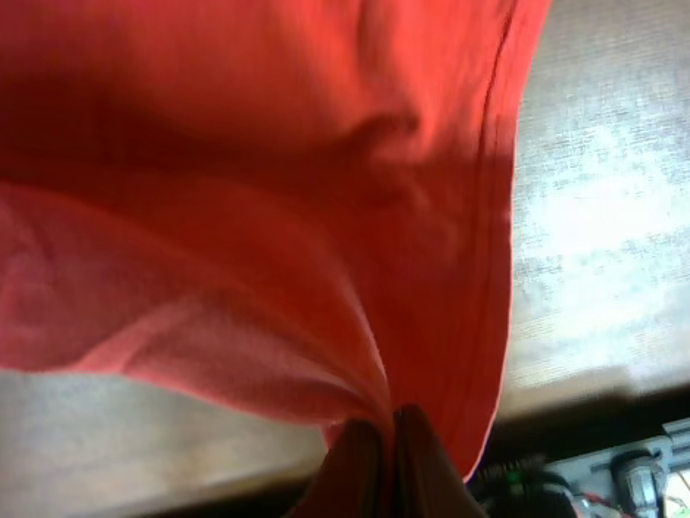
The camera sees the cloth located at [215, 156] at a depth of 19.1 cm.
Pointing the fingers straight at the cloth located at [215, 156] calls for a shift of 6.9 cm left and 2.6 cm up.
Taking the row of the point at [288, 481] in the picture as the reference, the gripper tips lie above it.
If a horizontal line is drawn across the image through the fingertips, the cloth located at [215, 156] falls above it.
